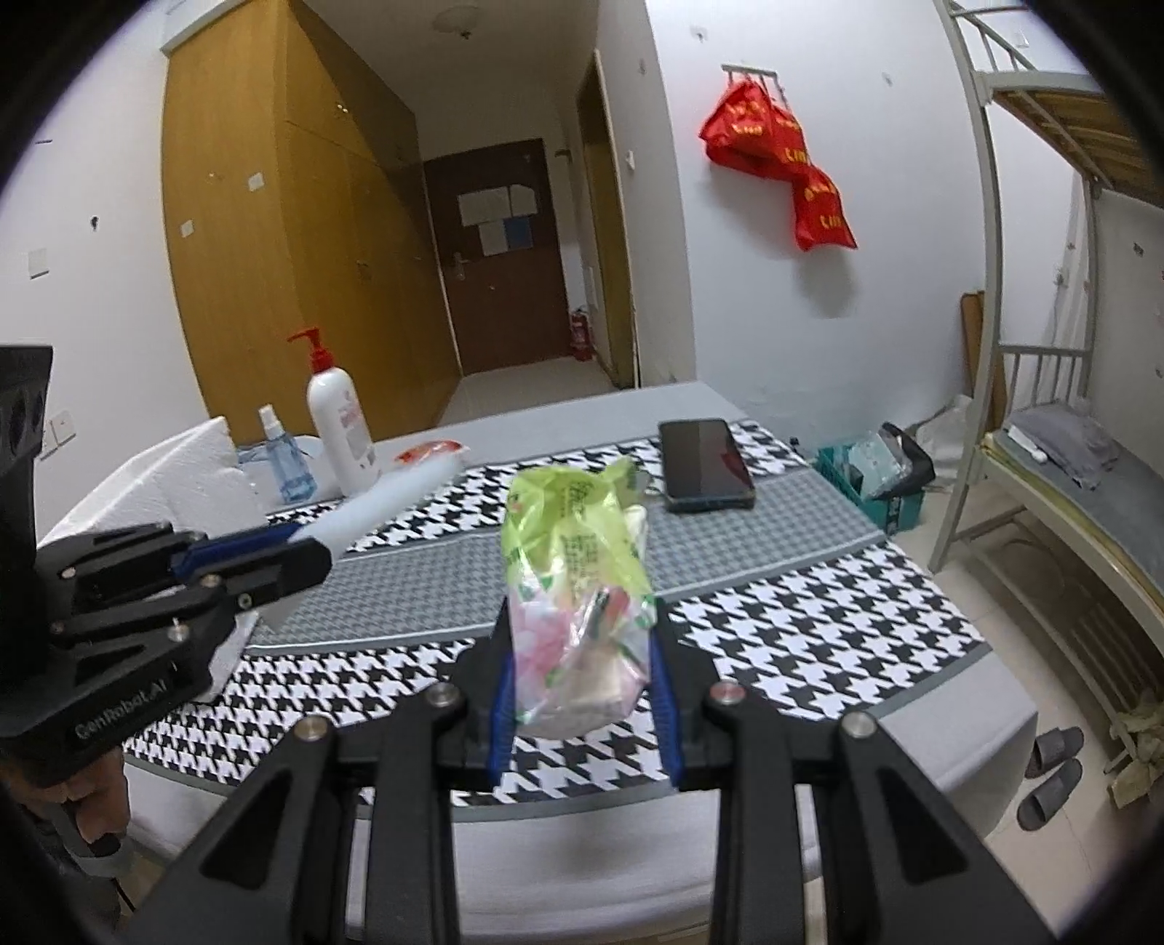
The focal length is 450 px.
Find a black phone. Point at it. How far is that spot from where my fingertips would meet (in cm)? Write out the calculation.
Where the fingertips would meet: pixel (586, 617), depth ≈ 12.9 cm
Black phone: pixel (705, 474), depth ≈ 38.5 cm
Forward = object depth − fingertip depth = 38.5 − 12.9 = 25.6 cm
Right of the fingertips ≈ 10.7 cm
Down from the fingertips ≈ -5.5 cm
Distance = √(forward² + right² + down²) = √(25.6² + 10.7² + (-5.5)²) = 28.3 cm
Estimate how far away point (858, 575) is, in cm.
26.4
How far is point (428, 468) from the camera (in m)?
0.187
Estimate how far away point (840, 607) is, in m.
0.245
